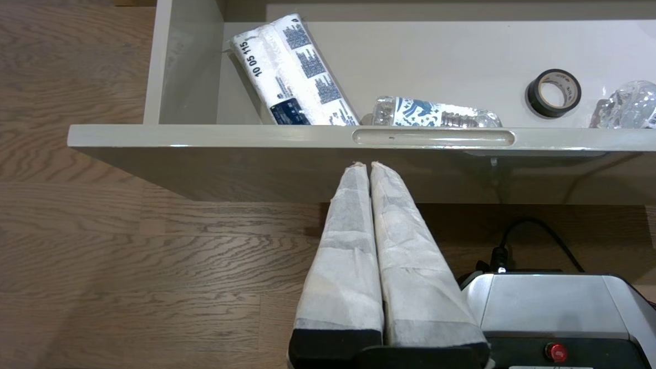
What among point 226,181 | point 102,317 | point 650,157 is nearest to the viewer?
point 650,157

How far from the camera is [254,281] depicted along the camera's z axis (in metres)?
0.823

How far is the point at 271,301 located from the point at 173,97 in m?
0.573

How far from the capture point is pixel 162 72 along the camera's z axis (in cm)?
33.6

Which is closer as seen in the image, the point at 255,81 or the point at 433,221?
the point at 255,81

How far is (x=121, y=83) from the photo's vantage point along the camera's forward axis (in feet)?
3.117

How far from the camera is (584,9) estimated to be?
53.4 cm

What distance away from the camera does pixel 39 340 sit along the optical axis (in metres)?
0.803

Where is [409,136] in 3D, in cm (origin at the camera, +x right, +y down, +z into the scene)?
(6.0, -3.5, 26.4)

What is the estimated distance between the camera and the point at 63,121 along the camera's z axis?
928mm

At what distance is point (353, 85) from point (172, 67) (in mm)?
242

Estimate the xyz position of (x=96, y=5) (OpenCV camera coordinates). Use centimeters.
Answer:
(-63.4, -49.0, 100.4)

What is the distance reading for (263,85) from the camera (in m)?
0.457

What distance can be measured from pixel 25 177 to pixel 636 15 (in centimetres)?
128.7

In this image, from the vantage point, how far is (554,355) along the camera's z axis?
543mm

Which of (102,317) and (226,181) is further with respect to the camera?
(102,317)

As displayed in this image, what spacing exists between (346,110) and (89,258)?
74.7cm

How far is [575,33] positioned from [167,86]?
0.566 m

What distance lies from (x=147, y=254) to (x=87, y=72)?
520mm

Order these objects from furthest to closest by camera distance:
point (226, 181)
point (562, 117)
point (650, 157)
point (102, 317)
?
1. point (102, 317)
2. point (562, 117)
3. point (226, 181)
4. point (650, 157)

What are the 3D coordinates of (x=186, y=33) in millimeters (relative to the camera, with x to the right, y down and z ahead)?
(-152, -161, 390)

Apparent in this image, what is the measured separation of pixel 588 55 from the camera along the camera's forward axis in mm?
520

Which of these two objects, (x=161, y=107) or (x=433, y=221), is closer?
(x=161, y=107)
